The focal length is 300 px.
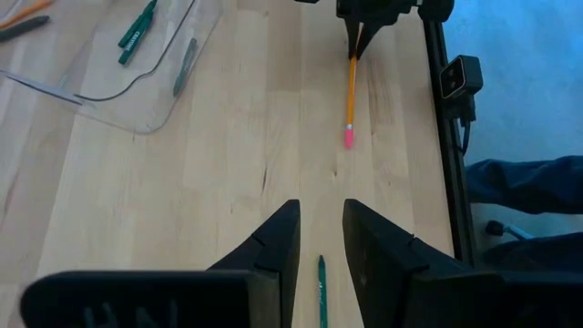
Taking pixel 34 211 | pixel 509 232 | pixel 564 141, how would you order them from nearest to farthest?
1. pixel 34 211
2. pixel 509 232
3. pixel 564 141

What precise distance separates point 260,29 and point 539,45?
1603 millimetres

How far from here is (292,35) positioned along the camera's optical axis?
1.399 ft

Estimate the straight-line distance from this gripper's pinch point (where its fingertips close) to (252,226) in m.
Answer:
0.249

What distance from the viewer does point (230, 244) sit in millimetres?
338

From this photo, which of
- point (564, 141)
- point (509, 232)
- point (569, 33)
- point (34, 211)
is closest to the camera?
point (34, 211)

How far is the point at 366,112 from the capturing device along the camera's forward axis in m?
0.401

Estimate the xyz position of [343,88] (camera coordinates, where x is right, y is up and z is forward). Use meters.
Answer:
(0.069, 0.109, 0.408)

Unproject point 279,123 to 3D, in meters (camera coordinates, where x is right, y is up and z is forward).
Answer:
(-0.019, 0.058, 0.385)

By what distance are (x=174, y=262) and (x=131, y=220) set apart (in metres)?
0.071

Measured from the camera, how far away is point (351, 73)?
40.9cm

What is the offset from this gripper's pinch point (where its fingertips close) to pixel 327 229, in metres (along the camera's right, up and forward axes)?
(0.030, -0.054, 0.243)

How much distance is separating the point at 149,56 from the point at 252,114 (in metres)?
0.164

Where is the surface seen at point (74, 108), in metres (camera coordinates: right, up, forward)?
(-0.278, 0.074, 0.370)

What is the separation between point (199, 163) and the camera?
36.2 centimetres

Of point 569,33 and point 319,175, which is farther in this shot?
point 569,33

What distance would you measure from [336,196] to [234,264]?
30.9cm

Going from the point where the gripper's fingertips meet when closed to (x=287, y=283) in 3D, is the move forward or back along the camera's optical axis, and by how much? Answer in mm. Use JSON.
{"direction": "back", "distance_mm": 35}

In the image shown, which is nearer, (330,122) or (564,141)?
(330,122)

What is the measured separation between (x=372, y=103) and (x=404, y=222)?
0.164 m

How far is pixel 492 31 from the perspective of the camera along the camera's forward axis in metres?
1.392

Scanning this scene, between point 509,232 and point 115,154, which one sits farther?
point 509,232

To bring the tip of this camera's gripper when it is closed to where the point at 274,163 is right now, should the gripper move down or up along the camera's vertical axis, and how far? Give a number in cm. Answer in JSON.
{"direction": "up", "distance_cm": 2.4}

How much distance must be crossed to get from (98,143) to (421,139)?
16.30 inches

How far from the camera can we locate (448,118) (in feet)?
1.323

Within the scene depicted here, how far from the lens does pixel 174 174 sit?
14.00 inches

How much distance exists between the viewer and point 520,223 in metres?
1.134
